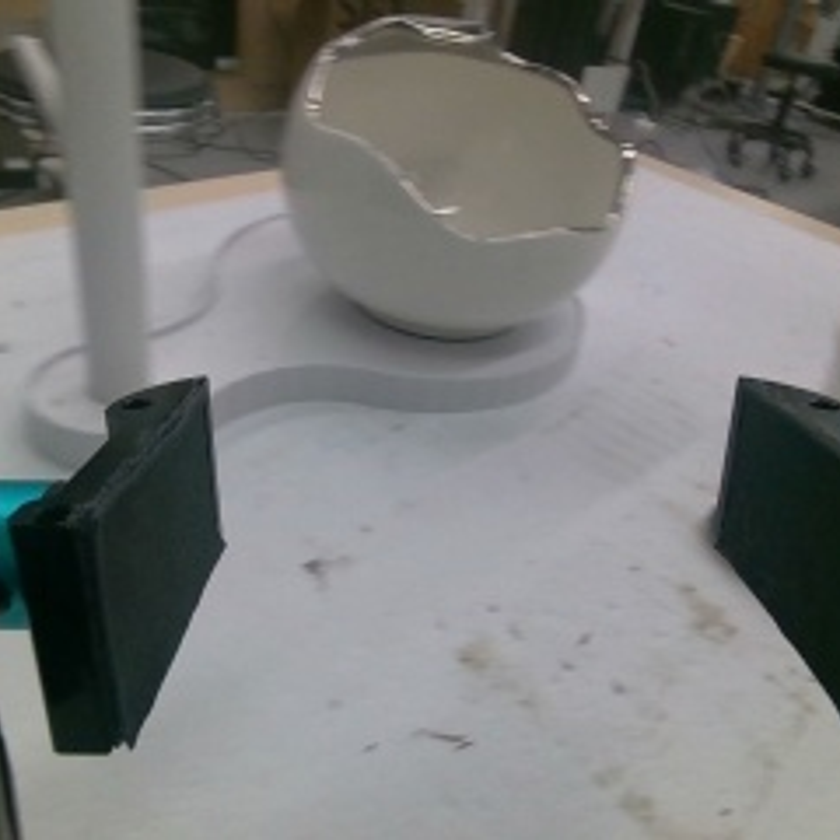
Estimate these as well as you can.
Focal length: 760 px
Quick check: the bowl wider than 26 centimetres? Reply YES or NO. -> NO
